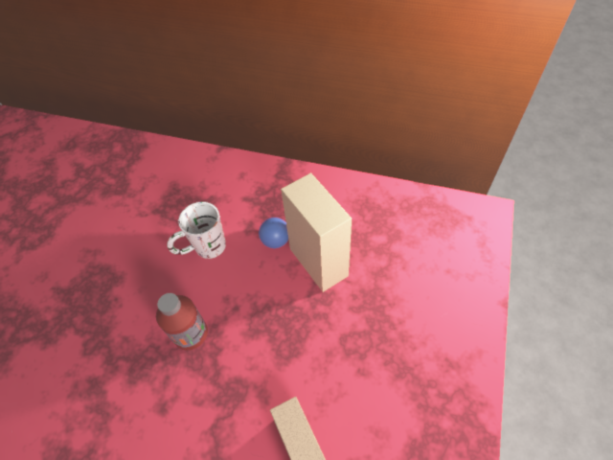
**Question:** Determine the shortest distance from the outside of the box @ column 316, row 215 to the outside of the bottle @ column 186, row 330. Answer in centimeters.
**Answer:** 19.6

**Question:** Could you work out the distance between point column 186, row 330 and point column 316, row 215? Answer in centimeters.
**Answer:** 26.3

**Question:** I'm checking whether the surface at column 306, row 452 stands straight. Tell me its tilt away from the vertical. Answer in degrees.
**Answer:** 90

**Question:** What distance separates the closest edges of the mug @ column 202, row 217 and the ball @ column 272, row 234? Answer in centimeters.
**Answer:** 6.5

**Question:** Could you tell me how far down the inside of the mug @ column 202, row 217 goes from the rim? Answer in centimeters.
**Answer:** 8.7

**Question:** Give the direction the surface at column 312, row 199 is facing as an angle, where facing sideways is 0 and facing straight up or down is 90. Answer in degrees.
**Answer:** 90

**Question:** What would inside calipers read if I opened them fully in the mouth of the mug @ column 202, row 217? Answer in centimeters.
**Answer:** 6.6

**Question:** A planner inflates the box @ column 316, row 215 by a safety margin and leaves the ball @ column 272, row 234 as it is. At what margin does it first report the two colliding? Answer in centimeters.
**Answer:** 0.5

